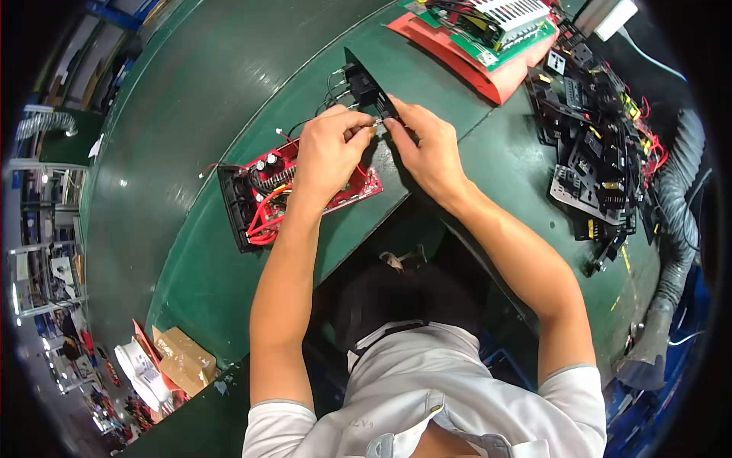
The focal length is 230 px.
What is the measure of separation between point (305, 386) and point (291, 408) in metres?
0.063

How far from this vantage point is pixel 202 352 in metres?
0.382

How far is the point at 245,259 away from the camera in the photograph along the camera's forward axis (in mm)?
357

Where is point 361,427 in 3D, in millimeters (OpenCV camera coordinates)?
(0, 201, 181)

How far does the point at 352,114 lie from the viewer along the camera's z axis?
0.242 m

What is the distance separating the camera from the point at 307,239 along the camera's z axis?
25.8 centimetres

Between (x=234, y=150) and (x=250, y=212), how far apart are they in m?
0.130

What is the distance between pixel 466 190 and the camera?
0.255 meters

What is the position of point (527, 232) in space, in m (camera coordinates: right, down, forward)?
(0.207, -0.001, 0.237)

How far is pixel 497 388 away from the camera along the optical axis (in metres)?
0.198

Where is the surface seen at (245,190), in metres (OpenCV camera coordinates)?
(-0.176, -0.065, 0.322)

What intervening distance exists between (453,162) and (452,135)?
3.0cm

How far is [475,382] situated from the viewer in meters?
0.219

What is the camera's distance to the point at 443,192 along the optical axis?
0.821 feet

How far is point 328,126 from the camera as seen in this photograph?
0.224 m

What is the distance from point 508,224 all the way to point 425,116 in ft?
0.510
